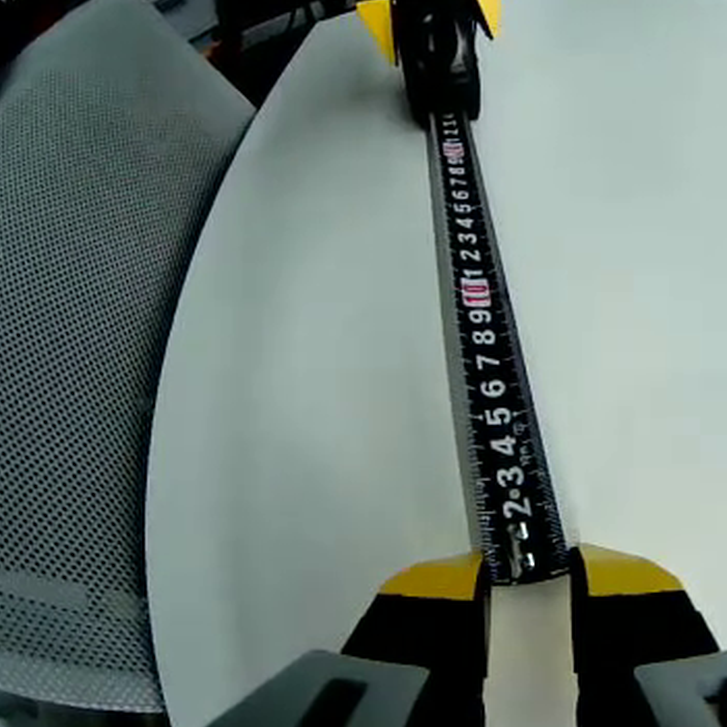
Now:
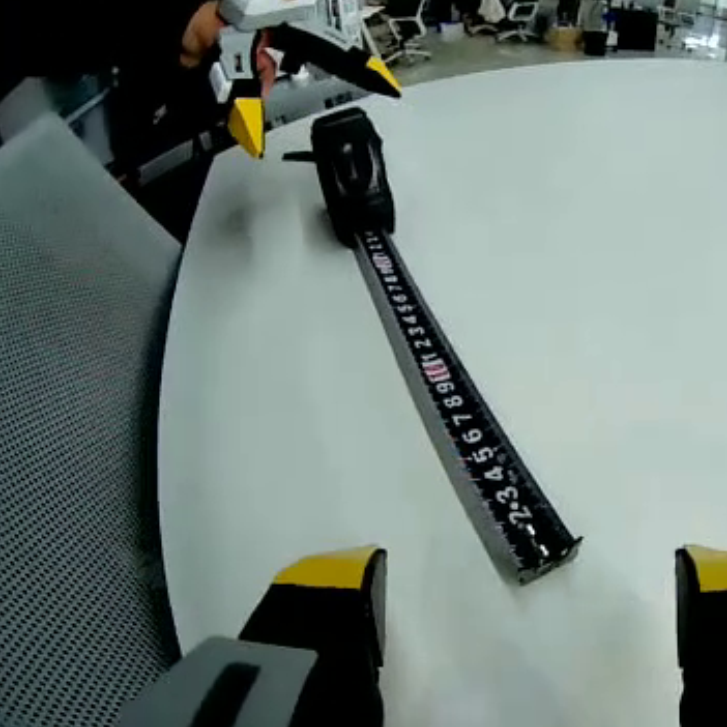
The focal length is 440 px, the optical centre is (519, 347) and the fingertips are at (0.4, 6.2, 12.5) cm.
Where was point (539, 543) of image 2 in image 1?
[525, 551]
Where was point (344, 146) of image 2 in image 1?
[426, 16]
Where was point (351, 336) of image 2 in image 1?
[399, 229]
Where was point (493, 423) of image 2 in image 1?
[522, 379]
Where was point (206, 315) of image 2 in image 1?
[259, 182]
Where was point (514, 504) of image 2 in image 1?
[515, 491]
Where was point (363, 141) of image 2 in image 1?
[449, 14]
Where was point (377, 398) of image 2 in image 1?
[403, 310]
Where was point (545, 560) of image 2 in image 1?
[525, 574]
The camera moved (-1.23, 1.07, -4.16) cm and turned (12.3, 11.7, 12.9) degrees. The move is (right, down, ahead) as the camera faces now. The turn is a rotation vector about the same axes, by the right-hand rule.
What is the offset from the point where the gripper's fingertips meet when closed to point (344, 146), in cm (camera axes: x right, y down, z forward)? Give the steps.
In image 1: (426, 16)
Lens distortion: large, but it mostly cancels out here
With the camera's turn undone = (426, 16) rotated by (-12.3, -11.7, -12.9) degrees = (285, 162)
Shift in x = 285 - 344 = -59 px
Pixels from centre = 285 - 519 = -234 px
Depth = (focal length × move right - pixels from centre × move ahead) / shift = (440 × (-1.23) - (-234) × (-4.16)) / (-59) = (-541.2 - 973.44) / (-59) = -1514.64 / (-59) = 25.7 cm
Right of the camera ≈ -11.7 cm
Down from the camera ≈ -13.6 cm
Offset = (right, down, depth) - fingertips = (-11.7, -13.6, 25.7) - (0.4, 6.2, 12.5) = (-12.1, -19.8, 13.2) cm
Between the fingers? no
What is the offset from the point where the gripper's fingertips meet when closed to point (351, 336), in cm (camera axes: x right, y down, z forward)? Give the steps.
In image 1: (399, 229)
Lens distortion: small
With the camera's turn undone = (399, 229) rotated by (-12.3, -11.7, -12.9) degrees = (286, 362)
Shift in x = 286 - 351 = -65 px
Pixels from centre = 286 - 519 = -233 px
Depth = (focal length × move right - pixels from centre × move ahead) / shift = (440 × (-1.23) - (-233) × (-4.16)) / (-65) = (-541.2 - 969.28) / (-65) = -1510.48 / (-65) = 23.2 cm
Right of the camera ≈ -9.3 cm
Down from the camera ≈ -0.6 cm
Offset = (right, down, depth) - fingertips = (-9.3, -0.6, 23.2) - (0.4, 6.2, 12.5) = (-9.7, -6.8, 10.7) cm
Between the fingers? no
